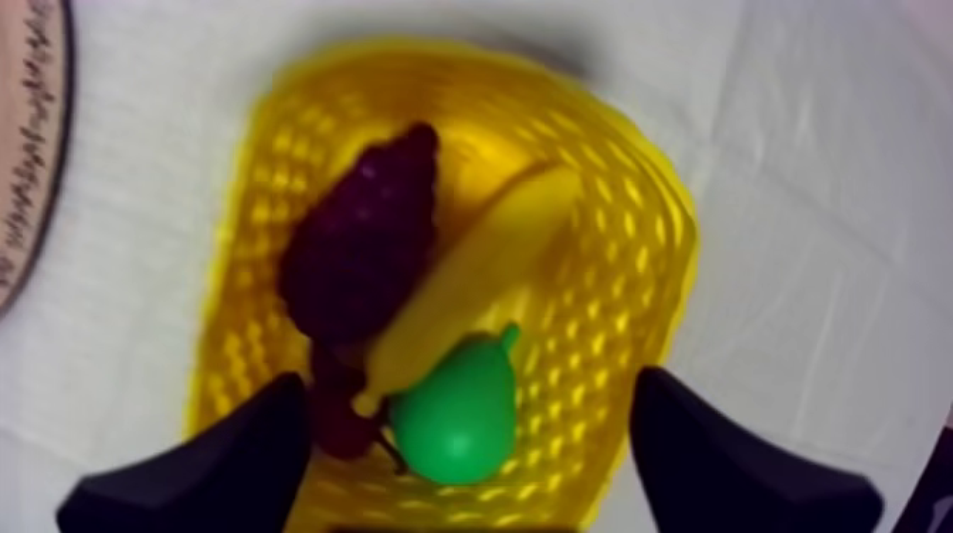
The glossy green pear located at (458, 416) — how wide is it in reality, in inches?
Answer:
About 2.4 inches, judging by the image.
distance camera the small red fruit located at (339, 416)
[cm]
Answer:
I'd estimate 24.9 centimeters.
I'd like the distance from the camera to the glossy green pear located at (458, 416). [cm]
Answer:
Its depth is about 25.2 centimeters.
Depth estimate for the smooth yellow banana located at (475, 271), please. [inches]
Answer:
10.4 inches.
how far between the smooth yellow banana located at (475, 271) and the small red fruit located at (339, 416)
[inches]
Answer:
approx 3.8 inches
